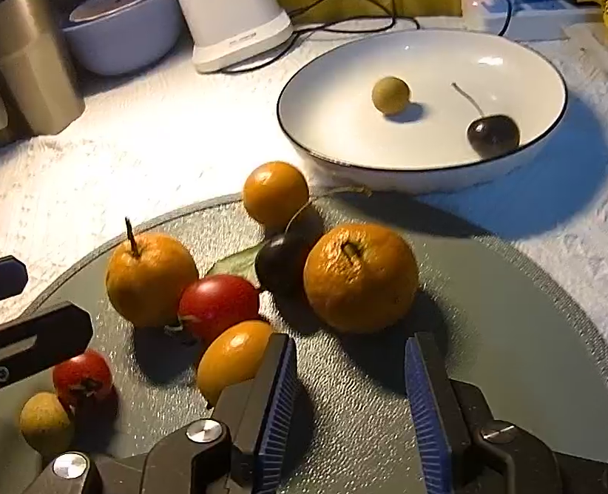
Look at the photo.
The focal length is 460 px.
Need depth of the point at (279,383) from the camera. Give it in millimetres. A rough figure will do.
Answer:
approximately 101 mm
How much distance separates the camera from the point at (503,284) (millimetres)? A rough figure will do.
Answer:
approximately 179 mm
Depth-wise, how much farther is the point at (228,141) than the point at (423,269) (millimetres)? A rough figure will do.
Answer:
approximately 115 mm
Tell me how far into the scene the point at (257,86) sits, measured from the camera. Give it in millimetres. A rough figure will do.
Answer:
approximately 364 mm
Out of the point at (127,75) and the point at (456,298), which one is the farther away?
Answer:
the point at (127,75)
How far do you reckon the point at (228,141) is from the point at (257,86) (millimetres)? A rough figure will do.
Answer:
approximately 82 mm
